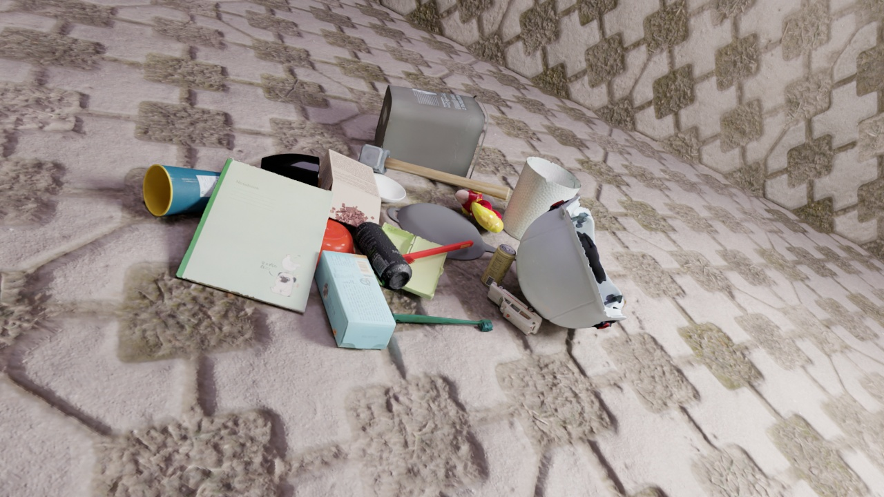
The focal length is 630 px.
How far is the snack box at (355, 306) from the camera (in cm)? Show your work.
Edge pixels: (338, 252), (371, 349)
Real size ~ 15.3 cm
Apparent size = sqrt((371 - 338)**2 + (349 - 252)**2) = 102 px
Depth = focal length * real size / apparent size = 630 * 15.3 / 102 = 94.5 cm
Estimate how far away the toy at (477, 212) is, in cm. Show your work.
Edge pixels: (460, 189), (499, 232)
Real size ~ 12.6 cm
Apparent size = sqrt((499 - 460)**2 + (232 - 189)**2) = 58 px
Depth = focal length * real size / apparent size = 630 * 12.6 / 58 = 136.9 cm
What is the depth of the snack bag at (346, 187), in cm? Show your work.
Edge pixels: (349, 157), (349, 225)
Real size ~ 12.4 cm
Apparent size = 225 - 157 = 68 px
Depth = focal length * real size / apparent size = 630 * 12.4 / 68 = 114.9 cm
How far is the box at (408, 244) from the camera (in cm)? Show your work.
Edge pixels: (381, 228), (447, 254)
Real size ~ 12.5 cm
Apparent size = sqrt((447 - 381)**2 + (254 - 228)**2) = 71 px
Depth = focal length * real size / apparent size = 630 * 12.5 / 71 = 110.9 cm
